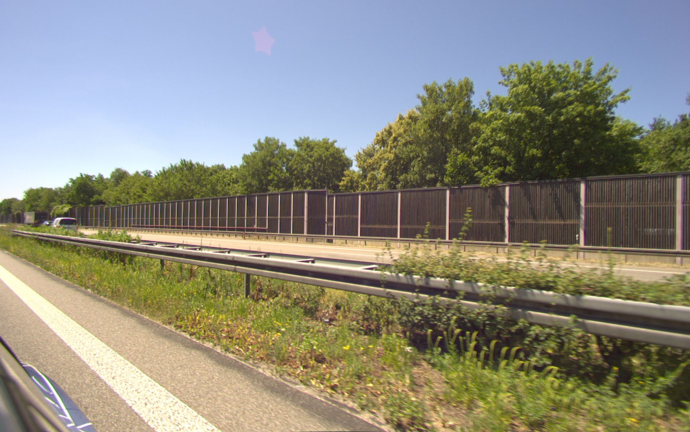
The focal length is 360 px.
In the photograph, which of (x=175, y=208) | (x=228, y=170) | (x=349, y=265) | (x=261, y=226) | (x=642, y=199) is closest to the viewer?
(x=349, y=265)

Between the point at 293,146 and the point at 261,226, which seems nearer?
the point at 261,226

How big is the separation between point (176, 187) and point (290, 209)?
34.7m

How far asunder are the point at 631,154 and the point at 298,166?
99.7 ft

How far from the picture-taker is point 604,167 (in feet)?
73.2

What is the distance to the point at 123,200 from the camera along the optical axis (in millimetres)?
74285

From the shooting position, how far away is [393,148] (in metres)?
28.4

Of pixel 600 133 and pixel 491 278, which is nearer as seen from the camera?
pixel 491 278

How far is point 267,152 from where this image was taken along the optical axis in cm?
4165

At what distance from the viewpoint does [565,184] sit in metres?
20.6

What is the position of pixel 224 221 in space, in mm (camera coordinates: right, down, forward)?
(-13976, 863, 43578)

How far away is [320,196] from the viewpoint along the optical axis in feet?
110

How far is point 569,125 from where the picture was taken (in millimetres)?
20754

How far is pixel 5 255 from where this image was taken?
607 inches

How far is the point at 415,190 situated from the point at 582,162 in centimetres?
1055

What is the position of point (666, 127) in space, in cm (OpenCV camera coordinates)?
(2150, -556, 2358)

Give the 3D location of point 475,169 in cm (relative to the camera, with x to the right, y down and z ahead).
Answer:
(937, -303, 2473)

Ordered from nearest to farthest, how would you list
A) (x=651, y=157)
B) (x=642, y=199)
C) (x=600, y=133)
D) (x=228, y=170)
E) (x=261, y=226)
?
(x=642, y=199), (x=600, y=133), (x=651, y=157), (x=261, y=226), (x=228, y=170)

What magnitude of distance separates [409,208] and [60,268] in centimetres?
2179

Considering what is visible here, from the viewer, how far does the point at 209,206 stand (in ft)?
151

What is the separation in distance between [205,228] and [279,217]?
600 inches

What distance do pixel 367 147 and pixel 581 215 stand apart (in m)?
20.6

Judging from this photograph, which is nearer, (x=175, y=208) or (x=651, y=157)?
(x=651, y=157)
